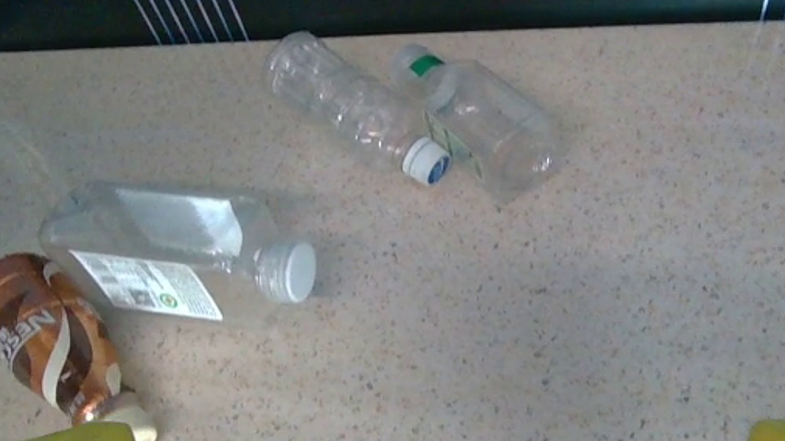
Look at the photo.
How far is the white-capped bottle at column 381, row 120 located from the brown bottle at column 45, row 329 in inches? Number only. 9.9
Would a ruler show the white-capped bottle at column 381, row 120 as wider than 0.98 in? yes
The white-capped bottle at column 381, row 120 — real length in inches? Number only. 6.5
